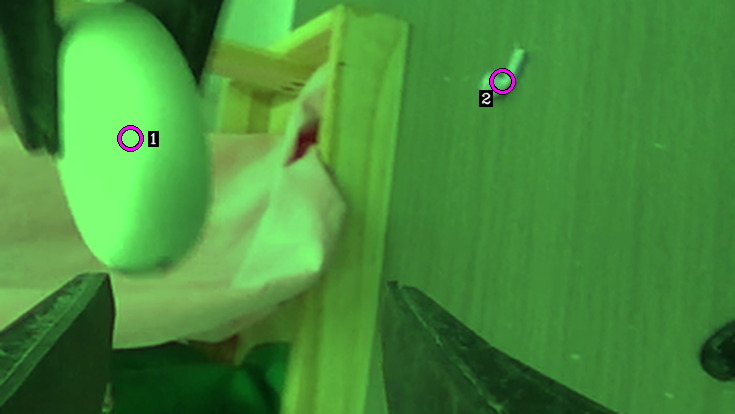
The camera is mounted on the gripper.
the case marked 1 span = 4.4 cm
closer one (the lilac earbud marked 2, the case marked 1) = The case
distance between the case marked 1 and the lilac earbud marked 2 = 36.7 cm
